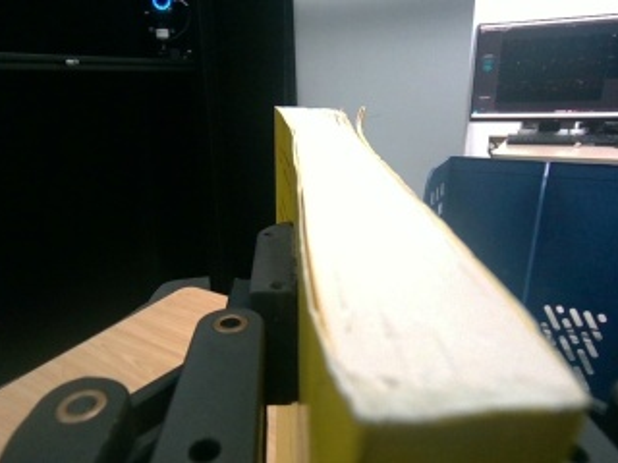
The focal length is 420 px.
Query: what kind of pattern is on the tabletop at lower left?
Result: Light wood grain
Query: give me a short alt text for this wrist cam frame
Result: A robot gripper holds a yellow block with a worn, pale top face above a wooden surface.
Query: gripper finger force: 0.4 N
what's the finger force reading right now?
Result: 0.4 N
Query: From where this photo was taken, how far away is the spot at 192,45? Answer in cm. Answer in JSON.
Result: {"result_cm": 148}
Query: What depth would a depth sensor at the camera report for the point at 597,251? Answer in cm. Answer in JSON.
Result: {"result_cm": 37}
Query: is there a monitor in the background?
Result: Yes, upper right
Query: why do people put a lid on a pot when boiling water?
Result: The lid traps heat and steam, so the water boils faster.
